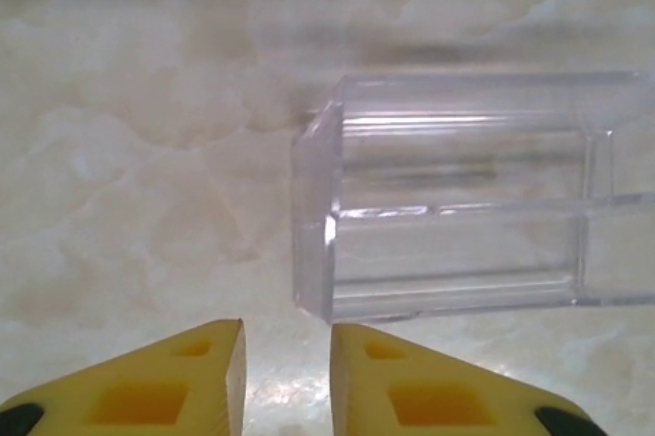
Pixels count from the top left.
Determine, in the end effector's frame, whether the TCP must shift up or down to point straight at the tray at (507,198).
down

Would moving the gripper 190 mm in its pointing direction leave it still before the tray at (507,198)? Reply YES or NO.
NO

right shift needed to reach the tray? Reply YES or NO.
YES

